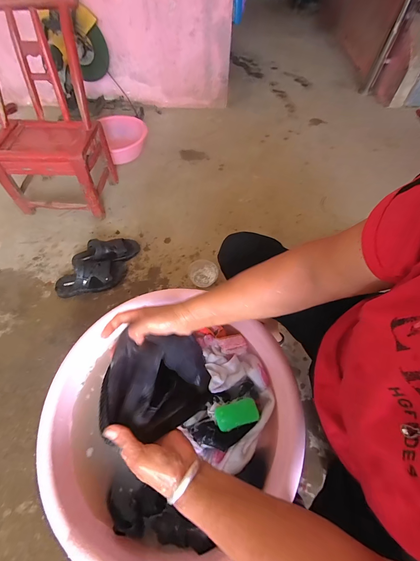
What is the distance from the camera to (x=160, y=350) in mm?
418

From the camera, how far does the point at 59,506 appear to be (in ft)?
1.615

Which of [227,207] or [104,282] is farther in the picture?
[227,207]

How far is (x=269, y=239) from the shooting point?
1.762ft

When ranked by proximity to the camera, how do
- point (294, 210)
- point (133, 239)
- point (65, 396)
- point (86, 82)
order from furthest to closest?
point (86, 82) → point (294, 210) → point (133, 239) → point (65, 396)

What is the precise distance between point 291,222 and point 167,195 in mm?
610

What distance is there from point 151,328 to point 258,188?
1074mm

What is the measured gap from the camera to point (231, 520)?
11.69 inches

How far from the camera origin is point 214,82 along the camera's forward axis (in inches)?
60.54

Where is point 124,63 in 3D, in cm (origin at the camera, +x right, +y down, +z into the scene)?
(-48.8, -123.2, 139.9)

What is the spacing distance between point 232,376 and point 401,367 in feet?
1.622

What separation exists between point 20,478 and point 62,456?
27.4cm

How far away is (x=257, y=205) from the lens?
1.233m

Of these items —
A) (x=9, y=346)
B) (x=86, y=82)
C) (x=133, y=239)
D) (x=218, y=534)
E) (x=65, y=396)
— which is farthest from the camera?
(x=86, y=82)

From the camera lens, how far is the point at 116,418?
349 millimetres

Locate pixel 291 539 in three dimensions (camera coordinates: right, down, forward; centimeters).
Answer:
(8.3, 26.6, 27.4)

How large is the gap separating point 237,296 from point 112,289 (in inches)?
27.16

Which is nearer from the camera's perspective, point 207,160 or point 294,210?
point 294,210

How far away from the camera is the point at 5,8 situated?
2.611 feet

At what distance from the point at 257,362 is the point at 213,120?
57.54 inches

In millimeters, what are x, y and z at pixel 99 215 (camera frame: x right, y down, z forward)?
(-500, -294, 1131)

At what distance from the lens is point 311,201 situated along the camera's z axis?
1.227 metres

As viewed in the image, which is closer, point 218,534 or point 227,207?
point 218,534
